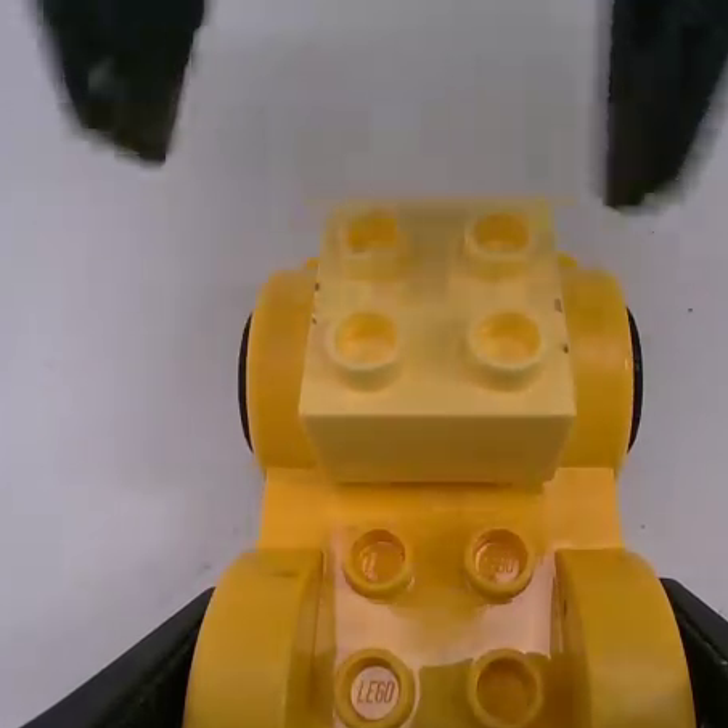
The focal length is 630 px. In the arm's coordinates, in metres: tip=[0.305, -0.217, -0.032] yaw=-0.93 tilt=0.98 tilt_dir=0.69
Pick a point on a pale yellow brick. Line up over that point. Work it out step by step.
Pale yellow brick: at (437, 436)
Spot straight below the gripper: (439, 619)
Gap right in the picture ~ 0.003 m
Gap up in the picture ~ 0.015 m
Picture right, in the arm's axes = (cos(yaw), sin(yaw)) = (cos(-0.93), sin(-0.93)) = (0.598, -0.802)
Picture up, in the arm's axes = (-sin(yaw), cos(yaw)) = (0.802, 0.598)
Move = gap right * picture right + gap up * picture up = 0.003 * (0.598, -0.802) + 0.015 * (0.802, 0.598) = (0.014, 0.007) m
Goal = tip + move = (0.305, -0.217) + (0.014, 0.007) = (0.319, -0.210) m
Distance to move = sqrt(0.014**2 + 0.007**2) = 0.016 m
Lined up to begin with (within 0.02 m)? 0.016 < 0.02, so yes
